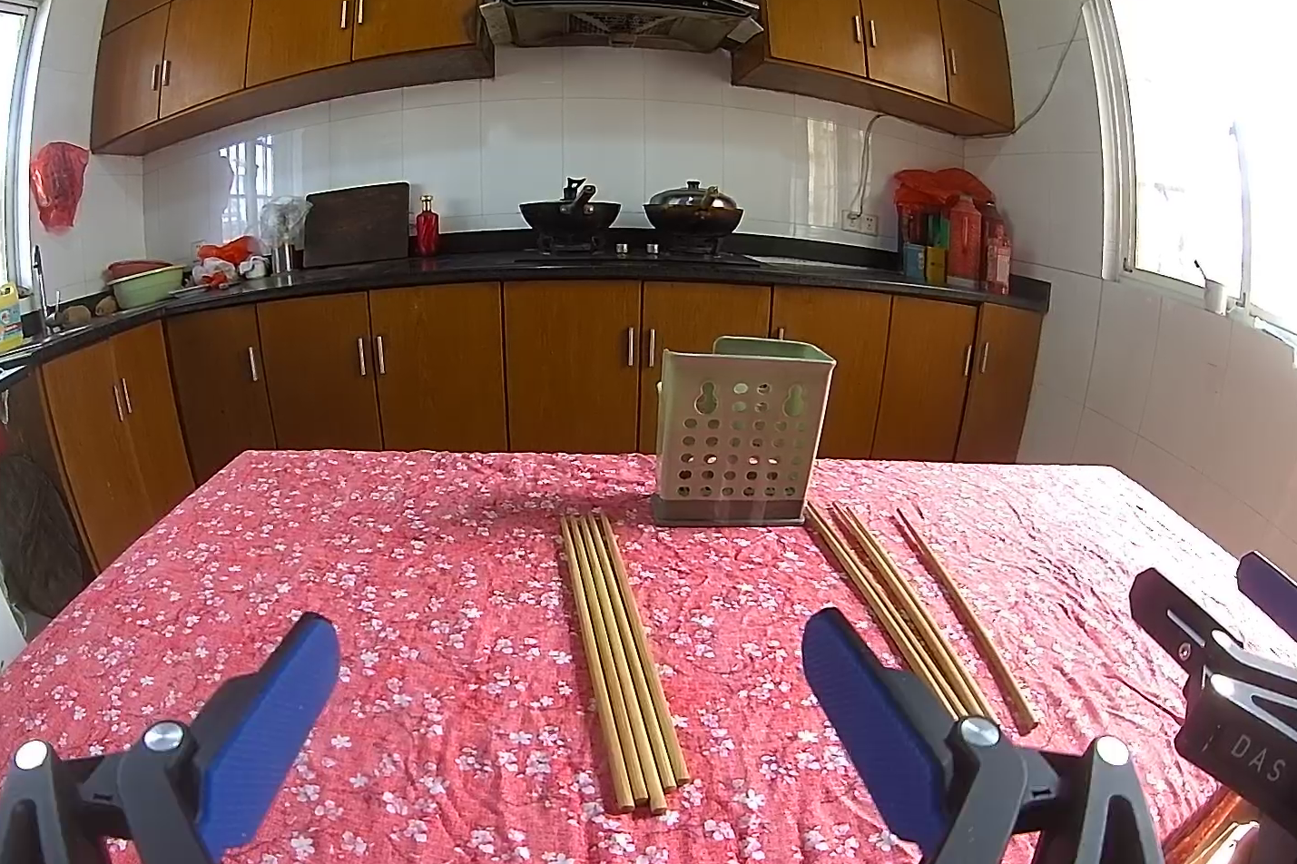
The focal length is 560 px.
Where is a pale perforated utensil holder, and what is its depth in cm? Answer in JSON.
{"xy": [740, 413], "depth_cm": 41.1}
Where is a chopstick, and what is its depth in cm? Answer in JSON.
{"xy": [911, 535], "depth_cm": 42.9}
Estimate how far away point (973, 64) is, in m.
1.295
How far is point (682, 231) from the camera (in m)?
1.640
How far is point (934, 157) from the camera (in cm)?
178.3
